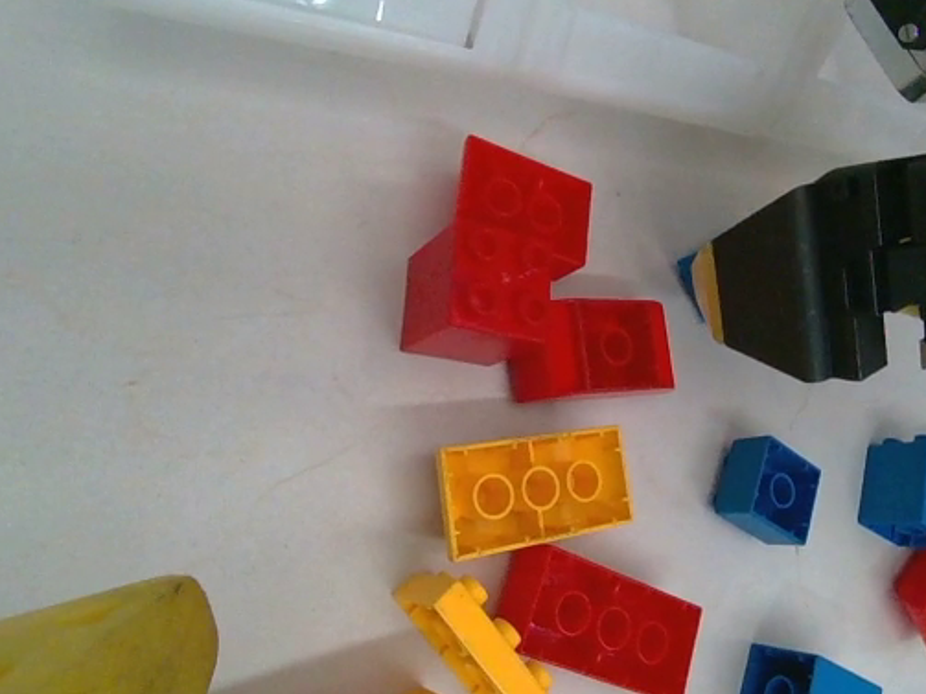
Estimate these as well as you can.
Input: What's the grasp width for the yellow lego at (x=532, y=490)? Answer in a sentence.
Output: I'd put it at 3.1 cm.
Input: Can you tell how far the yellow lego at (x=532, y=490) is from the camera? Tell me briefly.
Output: 21.7 cm or so.
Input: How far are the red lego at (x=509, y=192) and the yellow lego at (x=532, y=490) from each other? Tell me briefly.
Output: Looks like 9.4 cm.
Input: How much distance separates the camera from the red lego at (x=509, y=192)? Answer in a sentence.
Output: The red lego at (x=509, y=192) sits about 23.2 cm away.
